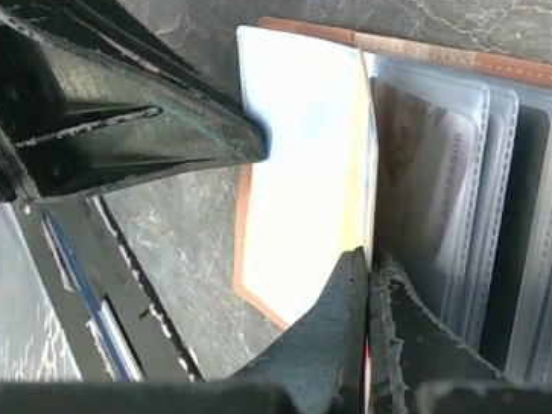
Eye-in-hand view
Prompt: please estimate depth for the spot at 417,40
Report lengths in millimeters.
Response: approximately 170 millimeters

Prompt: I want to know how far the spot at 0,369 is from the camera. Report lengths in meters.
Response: approximately 0.645 meters

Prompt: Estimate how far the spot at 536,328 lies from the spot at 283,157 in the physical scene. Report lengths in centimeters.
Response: approximately 10.7 centimeters

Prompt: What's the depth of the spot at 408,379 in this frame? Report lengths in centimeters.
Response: approximately 7.7 centimeters

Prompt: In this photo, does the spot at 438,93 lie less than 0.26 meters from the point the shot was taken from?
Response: yes

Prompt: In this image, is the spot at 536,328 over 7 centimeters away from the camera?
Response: yes

